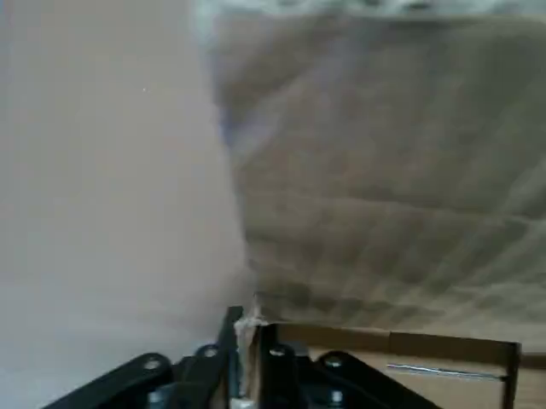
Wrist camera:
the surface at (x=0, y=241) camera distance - 13.6 in
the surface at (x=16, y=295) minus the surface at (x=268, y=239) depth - 8.9 in
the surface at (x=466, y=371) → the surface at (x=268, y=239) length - 12.0 in
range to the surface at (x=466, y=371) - 12.3 in
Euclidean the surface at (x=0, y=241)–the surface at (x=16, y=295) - 2.3 in
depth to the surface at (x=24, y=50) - 13.1 in
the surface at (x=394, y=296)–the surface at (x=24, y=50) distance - 16.2 in
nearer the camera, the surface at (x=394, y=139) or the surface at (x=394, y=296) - The surface at (x=394, y=139)
